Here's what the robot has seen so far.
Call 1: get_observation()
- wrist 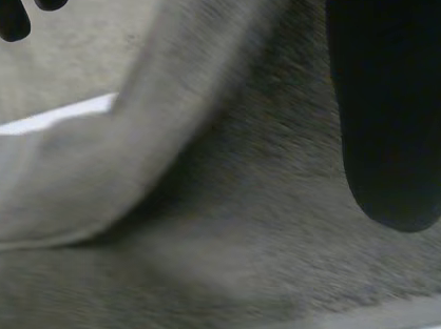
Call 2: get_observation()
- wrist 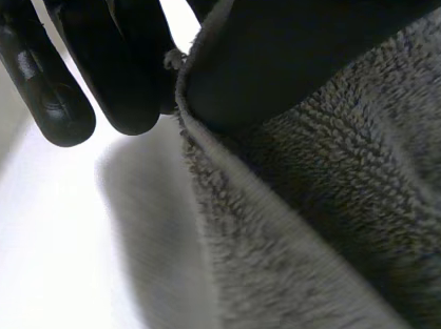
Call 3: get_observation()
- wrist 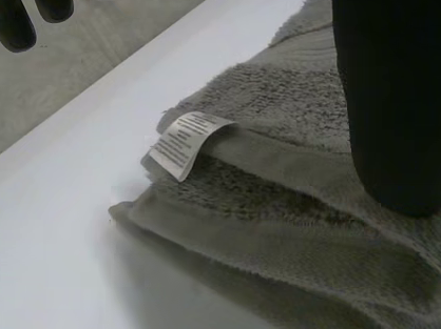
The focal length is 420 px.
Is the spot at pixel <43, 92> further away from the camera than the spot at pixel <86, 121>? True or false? True
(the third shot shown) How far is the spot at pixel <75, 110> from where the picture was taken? 0.58m
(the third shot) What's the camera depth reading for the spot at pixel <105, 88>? 0.59m
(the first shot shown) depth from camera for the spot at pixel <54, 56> 0.56m
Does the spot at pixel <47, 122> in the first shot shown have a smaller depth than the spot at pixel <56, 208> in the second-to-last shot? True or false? False
